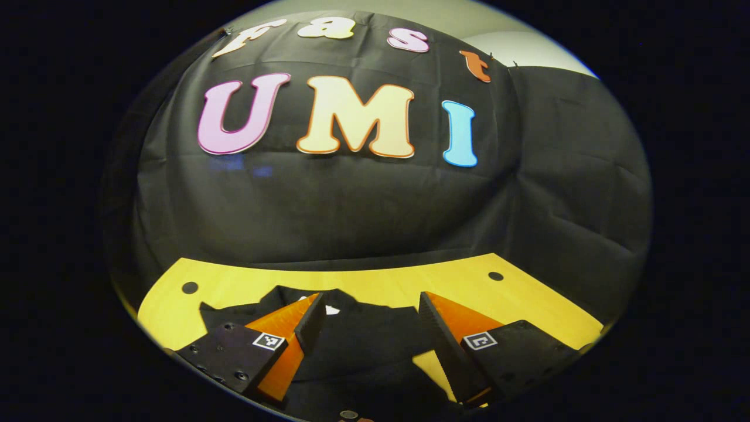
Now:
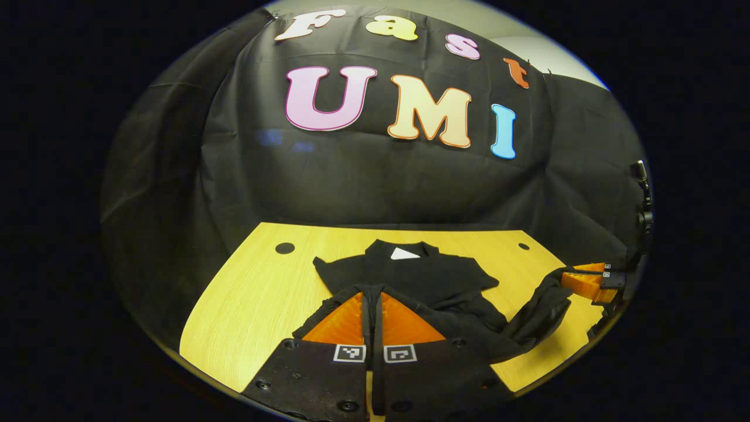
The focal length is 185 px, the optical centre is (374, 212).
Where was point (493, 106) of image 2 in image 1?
[444, 104]
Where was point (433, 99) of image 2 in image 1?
[360, 100]
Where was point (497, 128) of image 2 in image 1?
[450, 129]
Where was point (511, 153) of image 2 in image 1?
[471, 160]
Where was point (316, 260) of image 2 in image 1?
[203, 306]
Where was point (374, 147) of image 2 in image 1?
[287, 168]
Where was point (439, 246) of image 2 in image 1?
[363, 293]
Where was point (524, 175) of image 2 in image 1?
[491, 185]
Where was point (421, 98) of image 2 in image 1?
[344, 101]
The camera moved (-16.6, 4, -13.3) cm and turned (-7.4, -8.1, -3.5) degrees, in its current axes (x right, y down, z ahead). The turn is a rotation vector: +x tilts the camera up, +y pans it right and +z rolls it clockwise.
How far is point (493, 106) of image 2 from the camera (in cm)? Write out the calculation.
In image 1: (444, 104)
Lens distortion: too large to triangulate
Depth by eye ≈ 51.5 cm
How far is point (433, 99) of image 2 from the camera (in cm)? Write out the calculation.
In image 1: (360, 100)
Lens distortion: too large to triangulate
Depth by eye ≈ 51.3 cm
